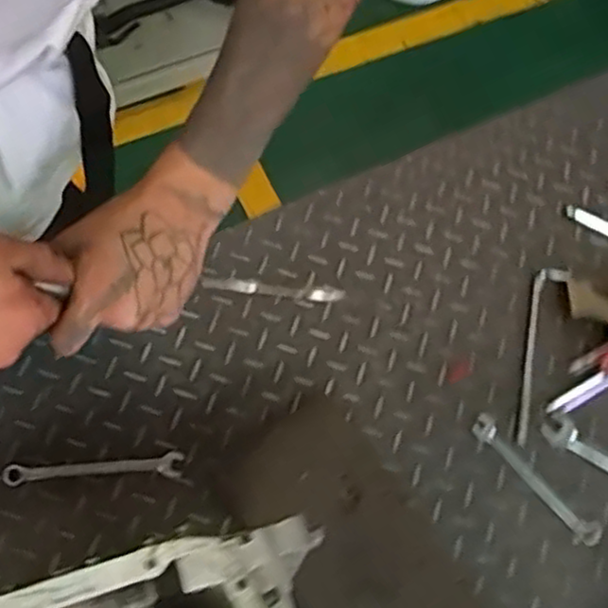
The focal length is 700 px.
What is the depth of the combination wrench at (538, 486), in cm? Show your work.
Edges: (476, 420), (598, 543)
True size across the line of sight: about 17.5 cm
Size in pixels = sqrt((598 - 476)^2 + (543 - 420)^2) = 173 px
Distance = focal length * true size / size in pixels = 700 * 17.5 / 173 = 70.8 cm
